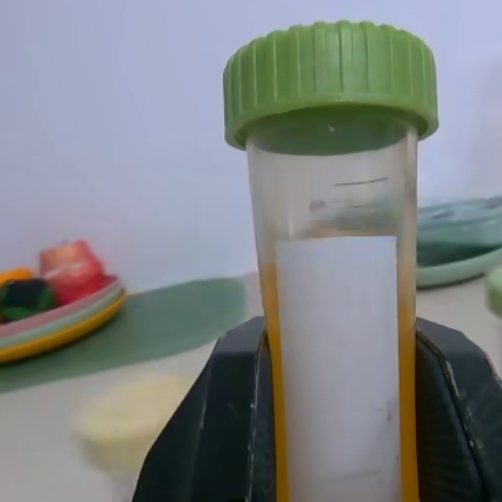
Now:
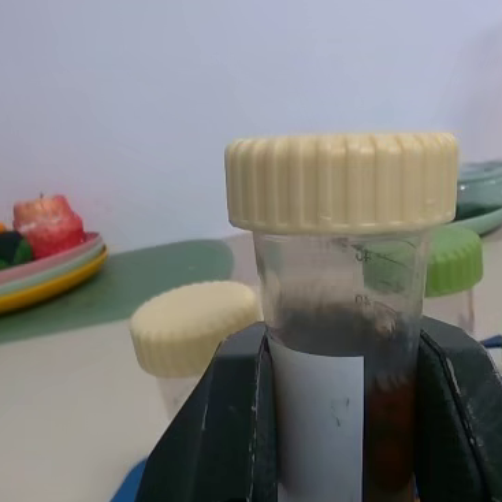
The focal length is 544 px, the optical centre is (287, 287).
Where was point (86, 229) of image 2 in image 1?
[107, 272]
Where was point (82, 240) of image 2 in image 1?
[102, 283]
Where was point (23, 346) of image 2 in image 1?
[44, 391]
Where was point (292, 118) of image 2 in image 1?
hidden
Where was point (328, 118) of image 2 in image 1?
hidden
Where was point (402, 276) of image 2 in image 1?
moved
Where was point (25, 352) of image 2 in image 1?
[44, 397]
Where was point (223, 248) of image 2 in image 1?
[236, 285]
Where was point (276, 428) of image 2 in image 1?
on the gripper
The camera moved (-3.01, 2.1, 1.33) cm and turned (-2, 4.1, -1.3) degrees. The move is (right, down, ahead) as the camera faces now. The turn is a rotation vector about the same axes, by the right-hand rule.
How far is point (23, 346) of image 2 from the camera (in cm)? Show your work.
Same point in image 1: (44, 391)
Lens distortion: small
Without the rotation = (44, 391) rotated by (2, -4.1, 1.3) degrees = (-5, 369)
Parallax in x = -5 - 23 = -28 px
Pixels from centre = -5 - 287 = -292 px
Depth = (focal length × move right - pixels from centre × move ahead) / parallax = (544 × (-3.01) - (-292) × 1.33) / (-28) = (-1637.44 - (-388.36)) / (-28) = -1249.08 / (-28) = 44.6 cm
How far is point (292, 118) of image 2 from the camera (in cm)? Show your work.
Same point in image 1: hidden, so can't triangulate
Depth by eye ≈ 60.7 cm
